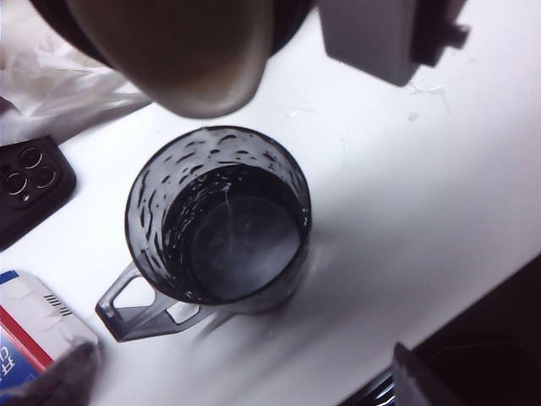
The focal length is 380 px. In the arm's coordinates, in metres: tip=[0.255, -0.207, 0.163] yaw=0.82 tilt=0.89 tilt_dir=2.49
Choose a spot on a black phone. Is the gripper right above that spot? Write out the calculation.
Black phone: at (36, 173)
Where the gripper would land: (287, 359)
Error right in the image: about -0.172 m
Error up in the image: about 0.114 m
Image right, in the arm's axes = (cos(yaw), sin(yaw)) = (cos(0.82), sin(0.82)) = (0.682, 0.731)
Image up, in the arm's axes = (-sin(yaw), cos(yaw)) = (-0.731, 0.682)
Move = error right * image right + error up * image up = -0.172 * (0.682, 0.731) + 0.114 * (-0.731, 0.682) = (-0.201, -0.048) m
Goal = tip + move = (0.255, -0.207) + (-0.201, -0.048) = (0.054, -0.255) m
Length of the move = sqrt((-0.201)^2 + (-0.048)^2) = 0.207 m
Lined up (within 0.02 m)? 0.207 >= 0.02, so no
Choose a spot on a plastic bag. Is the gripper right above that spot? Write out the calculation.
Plastic bag: at (59, 92)
Where the gripper would land: (287, 359)
Error right in the image: about -0.154 m
Error up in the image: about 0.165 m
Image right, in the arm's axes = (cos(yaw), sin(yaw)) = (cos(0.82), sin(0.82)) = (0.682, 0.731)
Image up, in the arm's axes = (-sin(yaw), cos(yaw)) = (-0.731, 0.682)
Move = error right * image right + error up * image up = -0.154 * (0.682, 0.731) + 0.165 * (-0.731, 0.682) = (-0.226, 0.000) m
Goal = tip + move = (0.255, -0.207) + (-0.226, 0.000) = (0.029, -0.207) m
Length of the move = sqrt((-0.226)^2 + 0.000^2) = 0.226 m
Lined up (within 0.02 m)? 0.226 >= 0.02, so no
